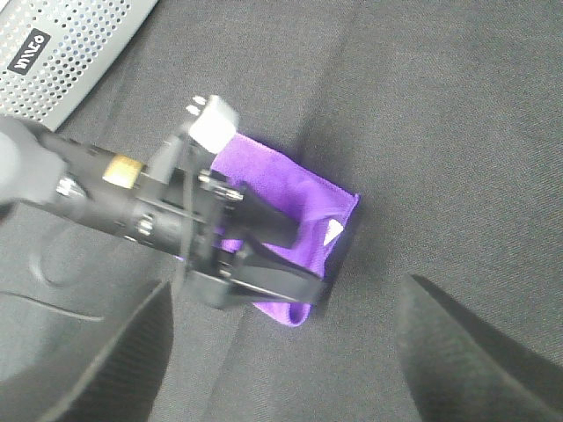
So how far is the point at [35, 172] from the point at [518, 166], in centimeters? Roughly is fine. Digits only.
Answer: 35
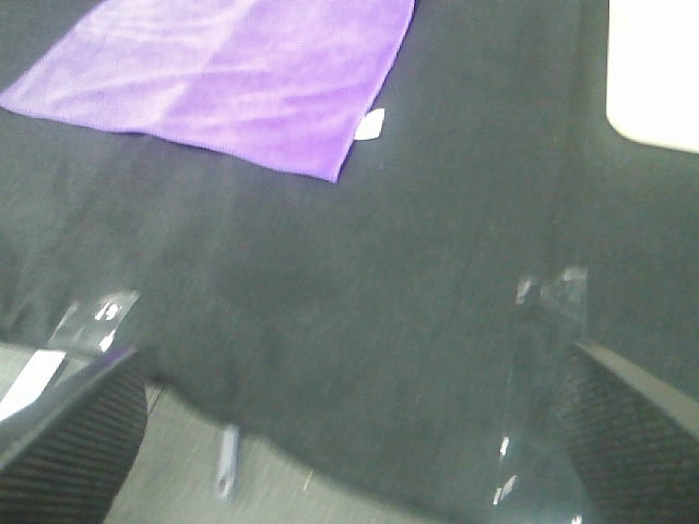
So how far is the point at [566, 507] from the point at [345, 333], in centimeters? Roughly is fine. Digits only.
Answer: 16
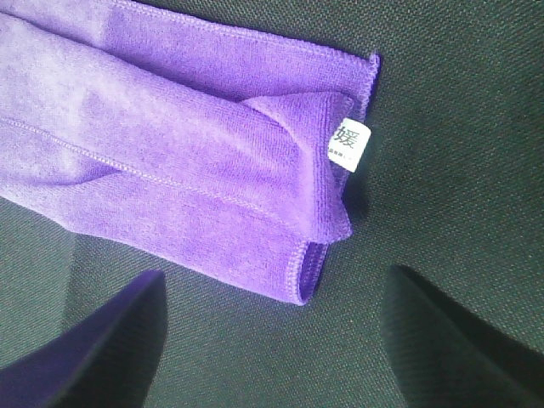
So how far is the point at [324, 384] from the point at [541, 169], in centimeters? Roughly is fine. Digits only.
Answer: 15
